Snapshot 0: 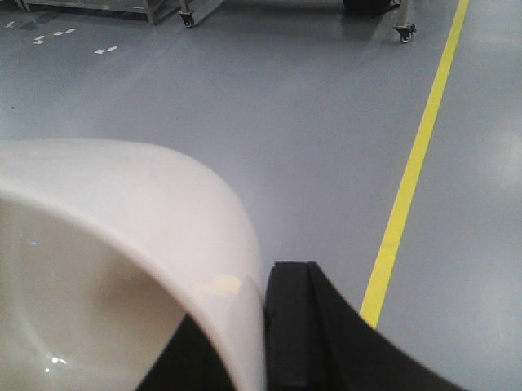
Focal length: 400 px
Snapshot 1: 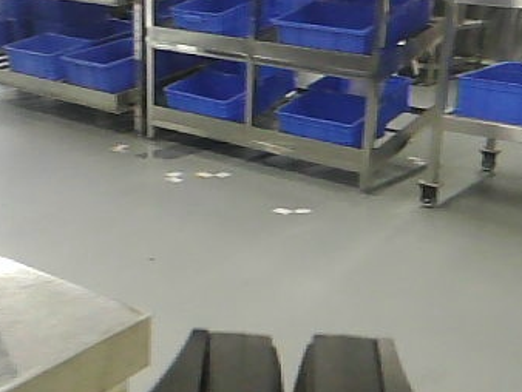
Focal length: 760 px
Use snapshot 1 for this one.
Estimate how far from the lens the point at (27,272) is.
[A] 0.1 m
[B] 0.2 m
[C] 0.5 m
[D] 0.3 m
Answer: C
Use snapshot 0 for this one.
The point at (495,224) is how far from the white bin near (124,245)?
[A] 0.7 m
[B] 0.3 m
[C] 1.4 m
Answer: C
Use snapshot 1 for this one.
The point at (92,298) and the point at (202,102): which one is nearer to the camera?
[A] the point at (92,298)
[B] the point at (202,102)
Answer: A
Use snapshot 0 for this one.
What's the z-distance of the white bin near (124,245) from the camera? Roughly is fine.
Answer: 0.1 m.
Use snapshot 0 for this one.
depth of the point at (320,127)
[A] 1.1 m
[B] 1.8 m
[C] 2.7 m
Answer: B
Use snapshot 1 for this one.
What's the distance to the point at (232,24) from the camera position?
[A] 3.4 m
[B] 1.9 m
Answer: A
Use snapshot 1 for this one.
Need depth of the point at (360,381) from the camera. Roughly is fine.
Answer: 0.1 m.
